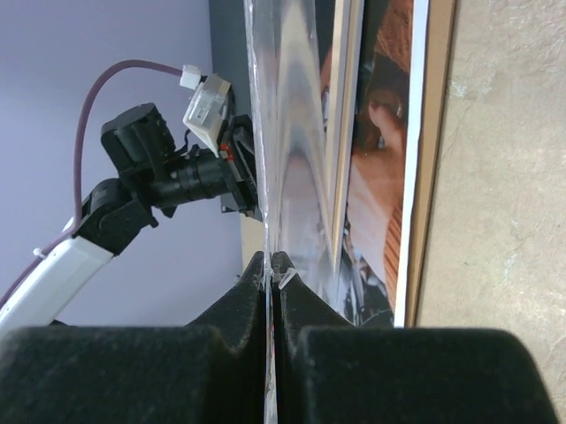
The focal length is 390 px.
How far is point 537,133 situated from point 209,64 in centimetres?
74.2

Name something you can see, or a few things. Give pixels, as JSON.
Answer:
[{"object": "clear sheet", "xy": [288, 132]}]

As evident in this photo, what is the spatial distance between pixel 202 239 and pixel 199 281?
10.4 cm

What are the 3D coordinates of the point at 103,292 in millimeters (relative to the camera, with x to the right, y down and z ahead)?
(-404, 182, 846)

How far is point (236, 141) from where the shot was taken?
1.311 ft

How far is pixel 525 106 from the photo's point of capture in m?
0.24

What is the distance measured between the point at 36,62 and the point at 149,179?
50.4cm

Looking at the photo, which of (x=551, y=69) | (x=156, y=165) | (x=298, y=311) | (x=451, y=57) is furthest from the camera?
(x=156, y=165)

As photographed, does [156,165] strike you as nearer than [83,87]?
Yes

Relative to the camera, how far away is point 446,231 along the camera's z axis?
0.31 m

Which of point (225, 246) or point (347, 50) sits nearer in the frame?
point (347, 50)

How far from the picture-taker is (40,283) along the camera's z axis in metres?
0.44

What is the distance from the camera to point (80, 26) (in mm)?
749

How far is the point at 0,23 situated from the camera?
2.298ft

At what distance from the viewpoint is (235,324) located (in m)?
0.08

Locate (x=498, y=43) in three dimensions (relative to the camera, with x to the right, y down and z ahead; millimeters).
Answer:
(140, -109, 252)

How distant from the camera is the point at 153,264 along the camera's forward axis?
0.87 m

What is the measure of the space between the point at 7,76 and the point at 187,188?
1.808 ft
